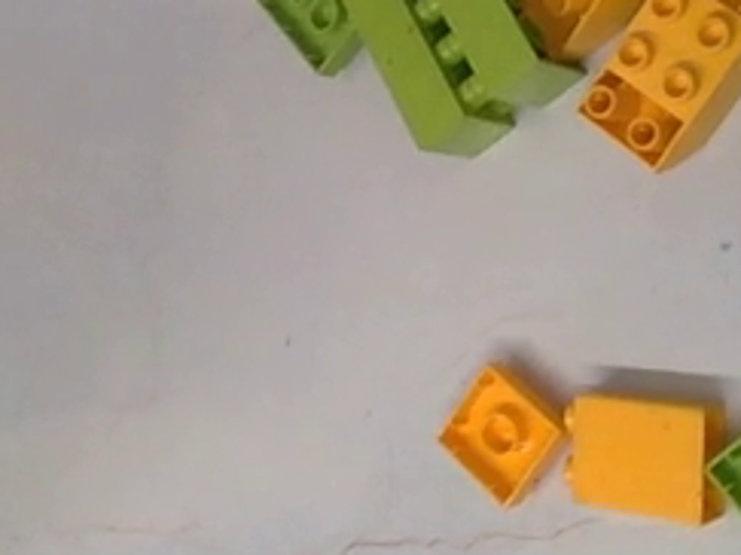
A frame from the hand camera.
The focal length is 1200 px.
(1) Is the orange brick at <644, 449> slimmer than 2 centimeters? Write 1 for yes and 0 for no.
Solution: 0
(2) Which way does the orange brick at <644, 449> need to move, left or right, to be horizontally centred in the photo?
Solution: left
